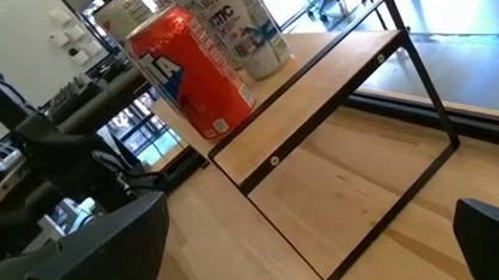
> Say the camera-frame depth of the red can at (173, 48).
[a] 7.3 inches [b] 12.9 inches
[b]
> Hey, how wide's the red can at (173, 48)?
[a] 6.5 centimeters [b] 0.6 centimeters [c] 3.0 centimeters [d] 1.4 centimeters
[a]
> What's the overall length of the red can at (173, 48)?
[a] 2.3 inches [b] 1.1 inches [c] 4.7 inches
[c]
